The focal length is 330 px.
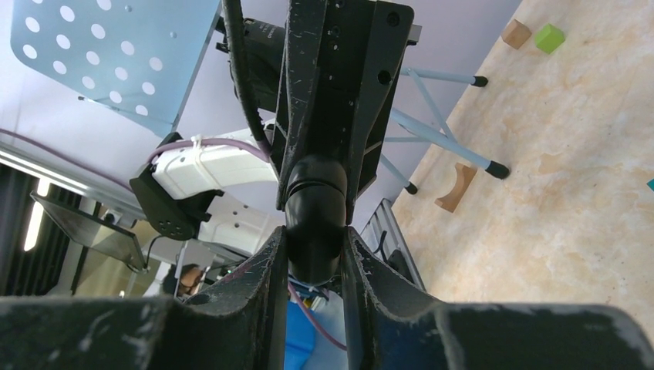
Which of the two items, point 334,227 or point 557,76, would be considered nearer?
point 334,227

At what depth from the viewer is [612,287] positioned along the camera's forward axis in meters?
0.271

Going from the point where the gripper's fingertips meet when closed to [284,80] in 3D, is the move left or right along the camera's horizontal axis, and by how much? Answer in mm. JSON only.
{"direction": "left", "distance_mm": 21}

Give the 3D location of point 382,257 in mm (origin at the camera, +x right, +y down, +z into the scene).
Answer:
(107, 135, 639)

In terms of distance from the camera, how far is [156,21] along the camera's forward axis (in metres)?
0.458

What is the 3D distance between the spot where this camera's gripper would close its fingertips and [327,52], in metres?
0.106

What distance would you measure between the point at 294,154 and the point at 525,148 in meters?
0.399

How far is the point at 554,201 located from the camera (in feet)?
1.179

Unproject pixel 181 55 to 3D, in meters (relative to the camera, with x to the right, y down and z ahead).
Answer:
(-0.208, -0.188, 0.473)

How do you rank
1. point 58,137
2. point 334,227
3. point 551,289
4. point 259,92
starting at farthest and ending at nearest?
1. point 58,137
2. point 551,289
3. point 259,92
4. point 334,227

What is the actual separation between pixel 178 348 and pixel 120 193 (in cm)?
88.9

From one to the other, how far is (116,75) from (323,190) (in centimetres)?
52.3

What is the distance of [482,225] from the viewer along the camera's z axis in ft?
1.487

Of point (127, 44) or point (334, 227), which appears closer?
point (334, 227)

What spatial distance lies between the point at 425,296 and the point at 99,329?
0.210 feet

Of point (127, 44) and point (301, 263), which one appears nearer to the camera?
point (301, 263)

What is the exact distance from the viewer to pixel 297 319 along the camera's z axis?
845mm

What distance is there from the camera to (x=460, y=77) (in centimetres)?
58.9

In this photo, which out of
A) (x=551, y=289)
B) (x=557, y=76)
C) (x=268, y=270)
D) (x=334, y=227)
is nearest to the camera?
(x=268, y=270)

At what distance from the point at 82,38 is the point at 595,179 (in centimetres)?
67.1

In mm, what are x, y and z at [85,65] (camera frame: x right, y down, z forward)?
(-366, -184, 498)

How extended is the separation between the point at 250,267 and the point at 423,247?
0.514 m

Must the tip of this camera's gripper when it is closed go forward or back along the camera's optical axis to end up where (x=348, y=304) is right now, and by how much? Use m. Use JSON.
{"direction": "back", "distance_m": 0.038}

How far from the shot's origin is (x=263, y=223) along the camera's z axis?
0.491 metres

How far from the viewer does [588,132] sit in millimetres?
356

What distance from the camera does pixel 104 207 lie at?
0.829 metres

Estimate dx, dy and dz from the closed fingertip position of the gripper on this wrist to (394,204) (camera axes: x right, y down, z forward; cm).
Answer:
(15.7, 1.9, 61.2)
